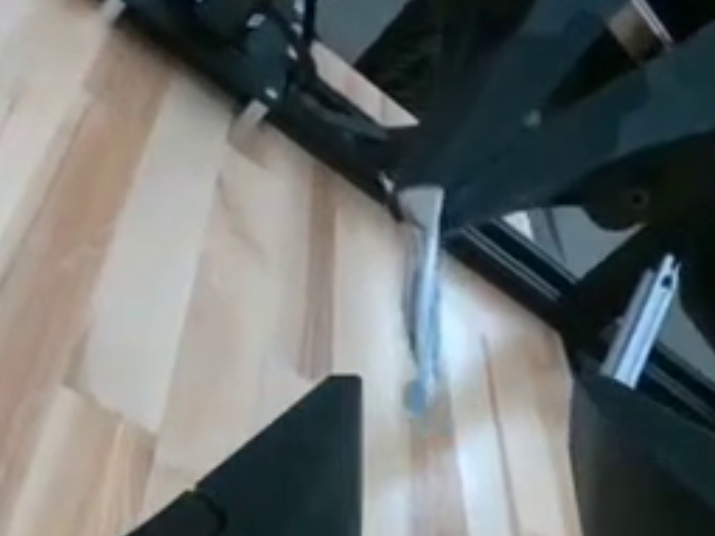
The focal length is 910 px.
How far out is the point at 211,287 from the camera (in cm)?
44.9

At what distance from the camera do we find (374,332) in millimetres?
528

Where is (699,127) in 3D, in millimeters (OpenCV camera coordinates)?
(63, -26, 163)

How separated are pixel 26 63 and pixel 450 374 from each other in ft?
0.970

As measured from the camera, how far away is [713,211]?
21.3 cm

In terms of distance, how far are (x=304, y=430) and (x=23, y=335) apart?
0.289m

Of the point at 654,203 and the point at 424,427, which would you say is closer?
the point at 654,203

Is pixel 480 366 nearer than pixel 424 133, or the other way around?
pixel 424 133

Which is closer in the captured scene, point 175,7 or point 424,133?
point 424,133

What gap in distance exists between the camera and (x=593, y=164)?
15.5 centimetres

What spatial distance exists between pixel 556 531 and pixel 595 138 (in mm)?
413

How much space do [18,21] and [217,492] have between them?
0.466 metres

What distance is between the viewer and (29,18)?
49.1 centimetres

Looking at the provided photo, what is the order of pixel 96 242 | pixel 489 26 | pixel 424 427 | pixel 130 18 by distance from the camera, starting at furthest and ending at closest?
1. pixel 130 18
2. pixel 424 427
3. pixel 96 242
4. pixel 489 26

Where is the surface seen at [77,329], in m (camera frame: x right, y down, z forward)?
(-0.112, 0.025, 0.369)

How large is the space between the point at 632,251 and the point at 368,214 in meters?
0.213

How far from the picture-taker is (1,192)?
1.286ft

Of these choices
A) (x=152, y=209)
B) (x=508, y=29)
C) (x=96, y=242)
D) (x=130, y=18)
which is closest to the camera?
(x=508, y=29)

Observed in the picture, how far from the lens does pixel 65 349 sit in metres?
0.359

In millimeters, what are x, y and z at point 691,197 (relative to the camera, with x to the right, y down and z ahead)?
(69, -14, 184)

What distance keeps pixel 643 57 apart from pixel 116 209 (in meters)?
0.303

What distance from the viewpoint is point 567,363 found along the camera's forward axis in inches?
27.42

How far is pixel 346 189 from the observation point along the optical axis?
62.1 cm
